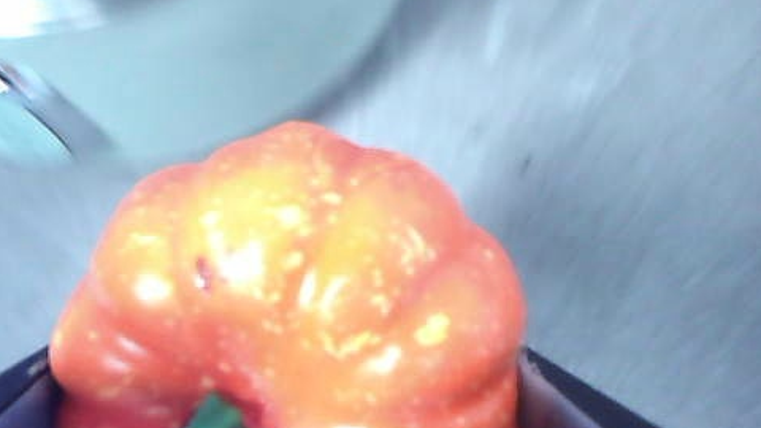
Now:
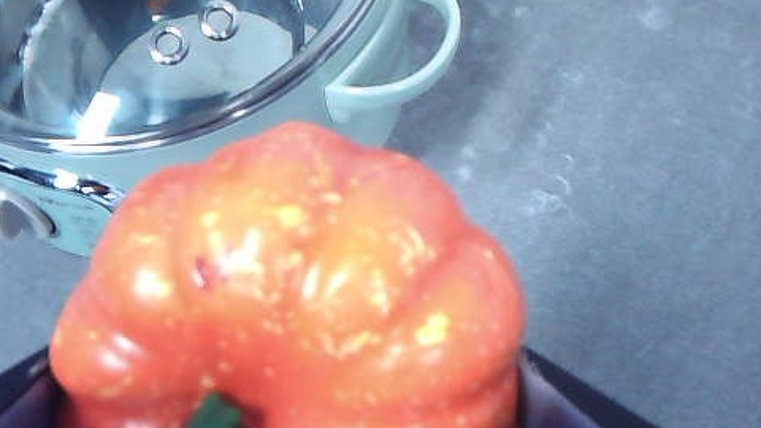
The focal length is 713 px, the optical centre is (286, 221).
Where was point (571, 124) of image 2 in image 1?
out of view
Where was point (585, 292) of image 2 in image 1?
[633, 201]
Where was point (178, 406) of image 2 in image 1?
moved
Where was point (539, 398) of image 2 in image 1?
on the gripper
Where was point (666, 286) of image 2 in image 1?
[733, 195]
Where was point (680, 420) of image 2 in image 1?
[733, 360]
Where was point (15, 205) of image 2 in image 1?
out of view
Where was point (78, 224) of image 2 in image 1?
out of view
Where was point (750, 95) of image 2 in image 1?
out of view
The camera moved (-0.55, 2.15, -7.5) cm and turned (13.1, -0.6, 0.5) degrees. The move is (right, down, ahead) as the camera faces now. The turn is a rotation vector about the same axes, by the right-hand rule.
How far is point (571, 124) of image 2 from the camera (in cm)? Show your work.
In image 1: out of view, so can't triangulate
Depth ~ 40.8 cm
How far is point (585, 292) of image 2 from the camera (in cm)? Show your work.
In image 1: (633, 201)
Lens distortion: small
Without the rotation = (633, 201) rotated by (-13.1, 0.6, -0.5) degrees = (650, 363)
Parallax in y = 363 - 292 = 71 px
Pixels from centre = 363 - 221 = 142 px
Depth = (focal length * move down - pixels from centre * move ahead) / parallax = (713 * 2.15 - 142 * (-7.5)) / 71 = (1532.95 - (-1065)) / 71 = 2597.95 / 71 = 36.6 cm
